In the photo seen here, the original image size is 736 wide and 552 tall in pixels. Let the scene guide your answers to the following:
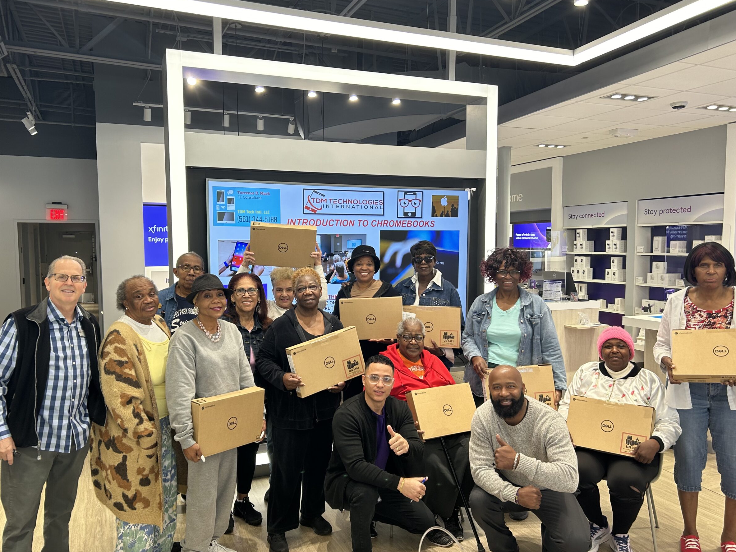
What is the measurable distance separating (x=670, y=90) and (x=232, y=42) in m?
5.00

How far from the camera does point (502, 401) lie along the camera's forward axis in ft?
8.64

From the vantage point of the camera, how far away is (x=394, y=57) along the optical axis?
769 centimetres

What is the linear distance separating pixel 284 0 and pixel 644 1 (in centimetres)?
391

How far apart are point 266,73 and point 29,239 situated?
9.79 metres

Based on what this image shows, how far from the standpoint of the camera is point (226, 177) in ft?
13.2

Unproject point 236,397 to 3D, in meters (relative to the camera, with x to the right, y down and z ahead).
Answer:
(-0.63, 0.58, 2.61)

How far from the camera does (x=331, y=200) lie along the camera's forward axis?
14.3 feet

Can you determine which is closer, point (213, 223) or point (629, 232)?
point (213, 223)

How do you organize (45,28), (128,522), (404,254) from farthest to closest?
(45,28) → (404,254) → (128,522)

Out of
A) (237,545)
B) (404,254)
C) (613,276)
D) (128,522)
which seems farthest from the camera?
(613,276)

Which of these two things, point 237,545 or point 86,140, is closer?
point 237,545

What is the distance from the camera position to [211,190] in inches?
157

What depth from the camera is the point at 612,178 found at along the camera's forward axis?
8.56 meters

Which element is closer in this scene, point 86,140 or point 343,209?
point 343,209

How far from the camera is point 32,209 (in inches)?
371

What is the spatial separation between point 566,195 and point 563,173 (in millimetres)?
401

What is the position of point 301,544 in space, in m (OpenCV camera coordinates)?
(-0.38, 1.53, 3.09)

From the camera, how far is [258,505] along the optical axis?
11.7 ft

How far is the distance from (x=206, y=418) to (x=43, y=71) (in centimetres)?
734

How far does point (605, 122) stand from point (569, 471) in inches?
223

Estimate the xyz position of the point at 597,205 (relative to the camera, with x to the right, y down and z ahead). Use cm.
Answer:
(369, -113, 886)

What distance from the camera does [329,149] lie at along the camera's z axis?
427cm
